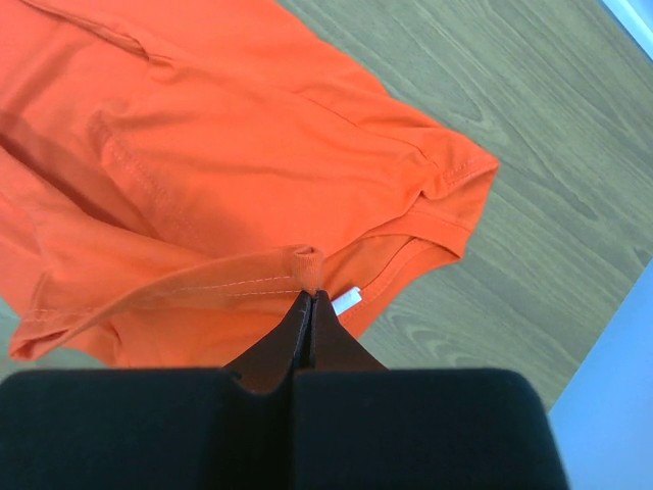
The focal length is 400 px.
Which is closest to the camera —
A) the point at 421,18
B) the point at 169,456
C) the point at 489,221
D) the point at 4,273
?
the point at 169,456

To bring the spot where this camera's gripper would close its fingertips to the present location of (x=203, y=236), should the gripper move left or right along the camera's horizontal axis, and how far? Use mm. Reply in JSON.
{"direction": "left", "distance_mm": 77}

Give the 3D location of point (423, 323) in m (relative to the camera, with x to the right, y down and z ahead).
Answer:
(0.073, 0.059, 0.309)

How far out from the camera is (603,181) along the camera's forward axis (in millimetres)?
332

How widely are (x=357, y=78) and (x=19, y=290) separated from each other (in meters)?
0.248

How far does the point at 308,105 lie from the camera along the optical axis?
0.860 ft

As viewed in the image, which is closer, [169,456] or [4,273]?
[169,456]

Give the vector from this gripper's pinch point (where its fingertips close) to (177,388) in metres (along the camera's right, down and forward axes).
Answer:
(-0.007, -0.008, -0.116)

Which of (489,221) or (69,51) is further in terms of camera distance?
(489,221)

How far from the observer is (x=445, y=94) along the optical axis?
0.293 meters

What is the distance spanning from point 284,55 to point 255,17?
0.096ft

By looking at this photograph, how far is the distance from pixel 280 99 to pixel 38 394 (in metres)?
0.251

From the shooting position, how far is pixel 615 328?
1.149 ft

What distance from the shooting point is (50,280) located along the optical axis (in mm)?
214

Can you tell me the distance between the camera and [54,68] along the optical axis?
0.777ft

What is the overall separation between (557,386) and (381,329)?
17.4 centimetres

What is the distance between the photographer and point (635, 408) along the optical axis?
330 mm

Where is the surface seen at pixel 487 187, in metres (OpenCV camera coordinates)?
(0.117, -0.044, 0.296)

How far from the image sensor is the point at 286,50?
10.35 inches

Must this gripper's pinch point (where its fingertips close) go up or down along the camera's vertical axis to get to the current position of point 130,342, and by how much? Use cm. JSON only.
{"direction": "down", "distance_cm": 3.8}

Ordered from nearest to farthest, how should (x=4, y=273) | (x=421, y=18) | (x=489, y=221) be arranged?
(x=4, y=273) < (x=421, y=18) < (x=489, y=221)

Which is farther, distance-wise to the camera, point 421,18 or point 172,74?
point 421,18

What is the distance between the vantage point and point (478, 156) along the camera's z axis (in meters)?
0.272

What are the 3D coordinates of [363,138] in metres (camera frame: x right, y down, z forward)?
(0.023, -0.073, 0.271)

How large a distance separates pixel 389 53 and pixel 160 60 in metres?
0.152

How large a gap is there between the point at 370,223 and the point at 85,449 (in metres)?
0.257

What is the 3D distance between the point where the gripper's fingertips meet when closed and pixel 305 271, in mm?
12
